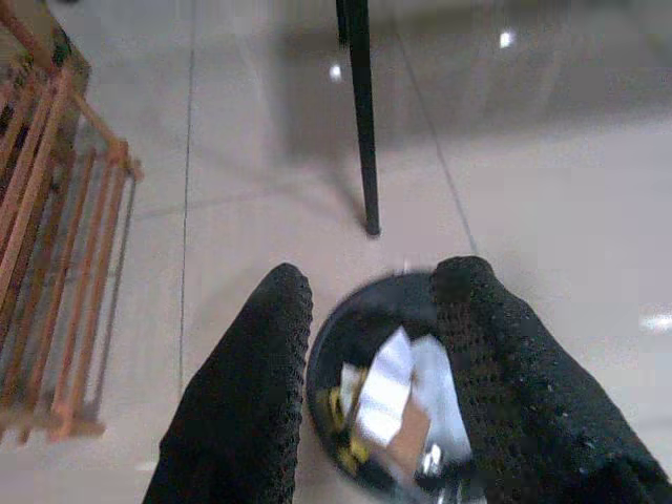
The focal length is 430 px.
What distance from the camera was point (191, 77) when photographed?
3.583 ft

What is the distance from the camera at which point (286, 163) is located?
93.1cm

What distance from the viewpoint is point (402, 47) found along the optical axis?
1.04 m

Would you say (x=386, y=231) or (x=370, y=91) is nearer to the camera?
(x=370, y=91)

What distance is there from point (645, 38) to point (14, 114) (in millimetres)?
1312

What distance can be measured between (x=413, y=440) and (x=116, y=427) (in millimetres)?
535

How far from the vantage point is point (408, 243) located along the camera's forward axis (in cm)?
82.5

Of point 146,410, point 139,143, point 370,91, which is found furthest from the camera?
point 139,143

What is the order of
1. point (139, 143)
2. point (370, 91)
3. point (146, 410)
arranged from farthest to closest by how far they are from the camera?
point (139, 143) → point (146, 410) → point (370, 91)

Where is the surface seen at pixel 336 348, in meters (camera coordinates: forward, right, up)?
(0.562, -0.004, -0.127)

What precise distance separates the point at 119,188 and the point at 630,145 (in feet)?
3.52

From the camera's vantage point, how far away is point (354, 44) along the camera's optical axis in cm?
49.0

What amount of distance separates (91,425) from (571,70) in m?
1.19

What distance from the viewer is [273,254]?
84.0 centimetres

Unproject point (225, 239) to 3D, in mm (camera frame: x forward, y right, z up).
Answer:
(870, -235, 25)

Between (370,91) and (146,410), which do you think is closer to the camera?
(370,91)

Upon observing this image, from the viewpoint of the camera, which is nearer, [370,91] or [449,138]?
[370,91]

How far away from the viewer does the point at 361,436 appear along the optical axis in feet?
1.64

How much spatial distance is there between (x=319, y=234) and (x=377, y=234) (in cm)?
11.4

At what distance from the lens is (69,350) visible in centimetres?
74.7

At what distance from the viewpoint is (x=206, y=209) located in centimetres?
90.9

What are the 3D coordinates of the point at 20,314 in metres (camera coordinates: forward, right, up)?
(0.812, -0.616, -0.120)

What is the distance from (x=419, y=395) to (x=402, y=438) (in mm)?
87
